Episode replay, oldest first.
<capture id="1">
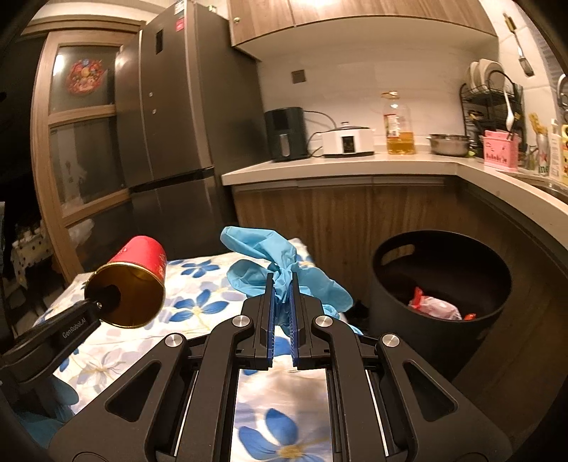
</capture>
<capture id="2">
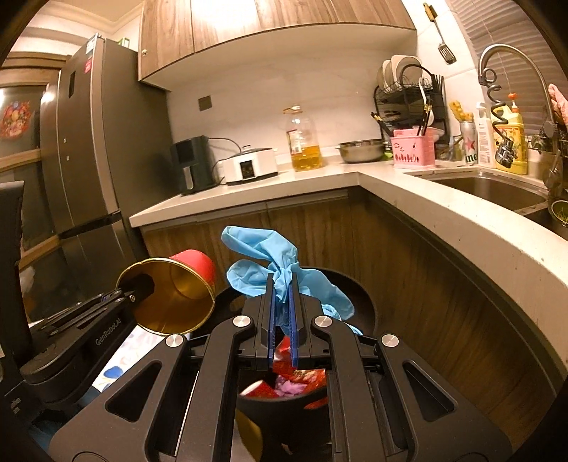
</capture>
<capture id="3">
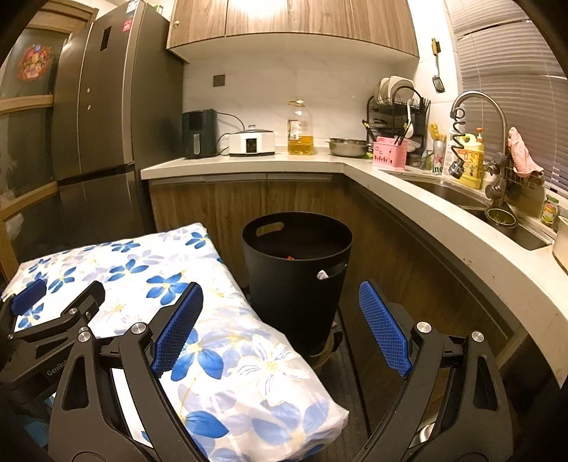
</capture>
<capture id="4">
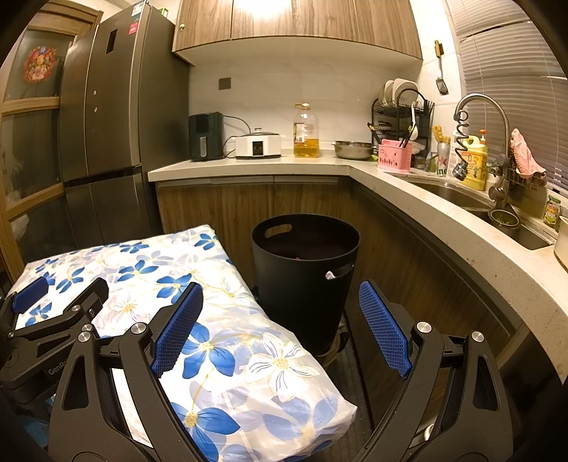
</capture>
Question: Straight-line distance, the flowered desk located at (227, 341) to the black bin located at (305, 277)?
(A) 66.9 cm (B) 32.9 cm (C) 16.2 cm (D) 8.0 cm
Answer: C

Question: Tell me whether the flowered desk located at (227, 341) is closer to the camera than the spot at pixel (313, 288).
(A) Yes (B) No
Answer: A

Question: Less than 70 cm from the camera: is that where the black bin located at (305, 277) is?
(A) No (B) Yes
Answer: B

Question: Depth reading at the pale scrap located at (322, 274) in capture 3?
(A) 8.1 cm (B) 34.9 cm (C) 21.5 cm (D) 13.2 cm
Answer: B

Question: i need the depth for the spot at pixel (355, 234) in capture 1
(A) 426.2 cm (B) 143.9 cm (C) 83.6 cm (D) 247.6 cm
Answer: C

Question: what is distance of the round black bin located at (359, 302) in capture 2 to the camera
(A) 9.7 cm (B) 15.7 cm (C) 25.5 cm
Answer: C

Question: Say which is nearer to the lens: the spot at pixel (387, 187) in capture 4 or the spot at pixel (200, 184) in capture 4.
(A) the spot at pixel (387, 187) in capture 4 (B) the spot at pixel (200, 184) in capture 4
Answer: A

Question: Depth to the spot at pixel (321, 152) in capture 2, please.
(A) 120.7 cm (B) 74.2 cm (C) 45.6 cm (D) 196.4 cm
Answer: A

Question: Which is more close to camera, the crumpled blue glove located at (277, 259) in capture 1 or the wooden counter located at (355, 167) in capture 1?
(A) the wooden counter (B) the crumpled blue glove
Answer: B

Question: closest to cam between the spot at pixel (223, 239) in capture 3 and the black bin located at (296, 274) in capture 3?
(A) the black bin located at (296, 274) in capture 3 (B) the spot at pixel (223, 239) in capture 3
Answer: A

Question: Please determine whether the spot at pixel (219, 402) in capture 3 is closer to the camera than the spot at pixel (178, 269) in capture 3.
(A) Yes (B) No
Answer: A

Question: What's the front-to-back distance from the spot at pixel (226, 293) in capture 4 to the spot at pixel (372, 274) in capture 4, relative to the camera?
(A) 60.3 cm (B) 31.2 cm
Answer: B

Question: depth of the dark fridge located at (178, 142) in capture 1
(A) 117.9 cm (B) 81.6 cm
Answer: B

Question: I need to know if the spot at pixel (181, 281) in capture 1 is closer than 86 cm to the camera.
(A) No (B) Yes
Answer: B

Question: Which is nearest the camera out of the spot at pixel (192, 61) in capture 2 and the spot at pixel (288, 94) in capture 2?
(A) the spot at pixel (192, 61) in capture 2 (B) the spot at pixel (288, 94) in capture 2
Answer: A

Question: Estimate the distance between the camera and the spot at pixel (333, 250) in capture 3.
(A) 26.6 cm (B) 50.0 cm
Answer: B

